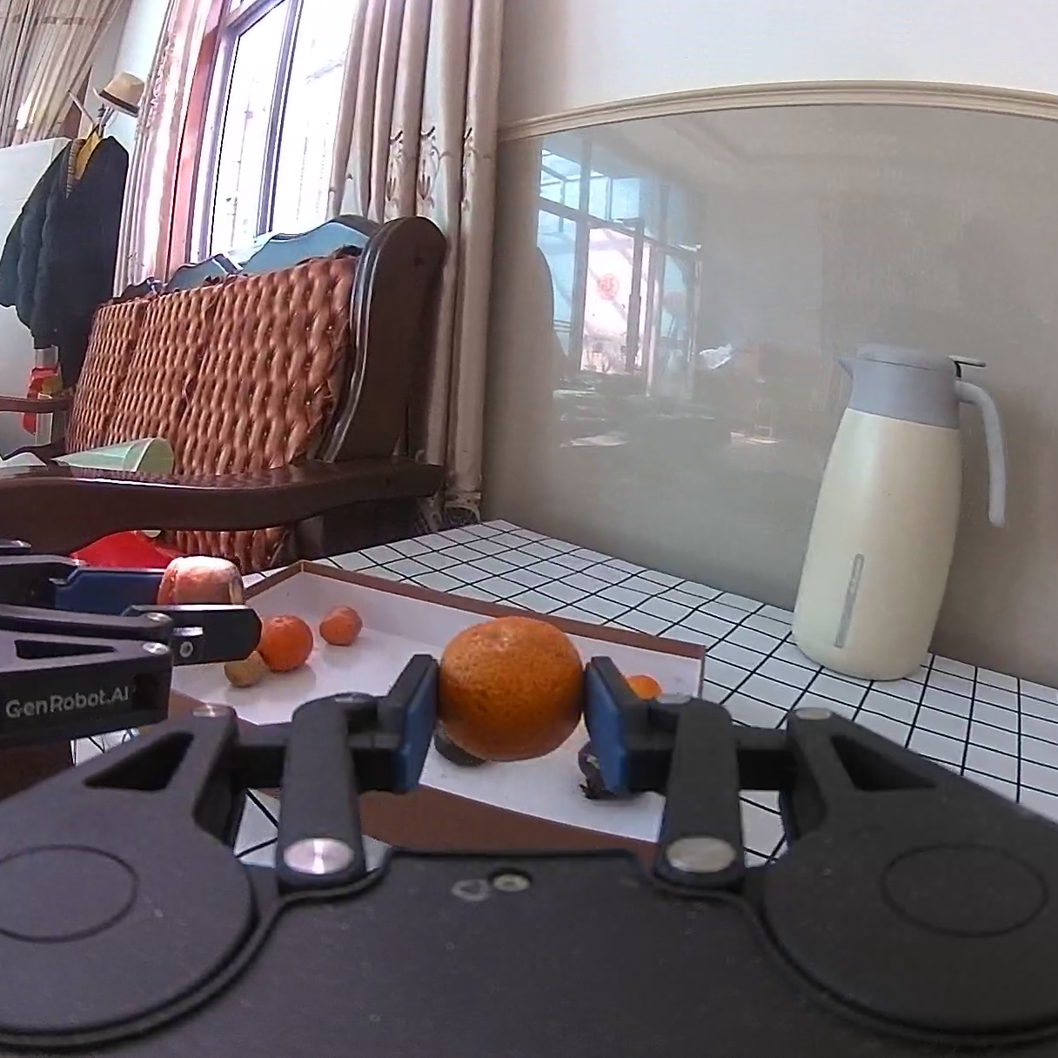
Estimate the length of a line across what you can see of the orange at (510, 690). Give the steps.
Physical size ≈ 3.2 cm
Edges: (510, 617), (510, 760)
Size in the image = 760 - 617 = 143 px
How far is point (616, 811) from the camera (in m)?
0.322
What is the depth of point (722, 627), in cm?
57.1
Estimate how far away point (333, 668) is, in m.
0.447
